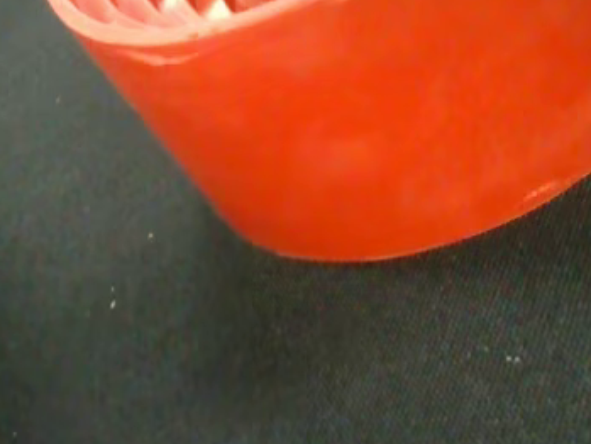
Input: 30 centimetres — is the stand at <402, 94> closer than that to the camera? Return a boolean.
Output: true
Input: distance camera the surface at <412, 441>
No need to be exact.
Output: approximately 14 centimetres
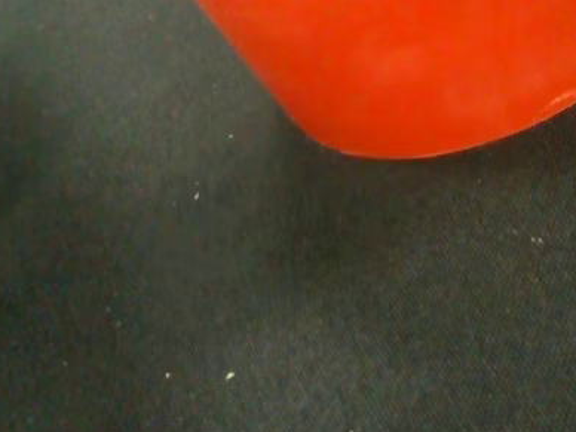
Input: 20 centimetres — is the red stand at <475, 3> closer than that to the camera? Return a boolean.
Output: true
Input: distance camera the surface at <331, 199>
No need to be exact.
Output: approximately 17 centimetres
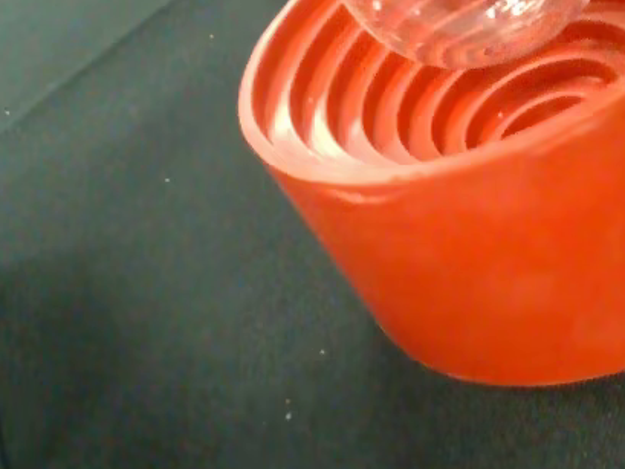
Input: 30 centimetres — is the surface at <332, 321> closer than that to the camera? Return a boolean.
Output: true
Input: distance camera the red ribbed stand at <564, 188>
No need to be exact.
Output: approximately 12 centimetres
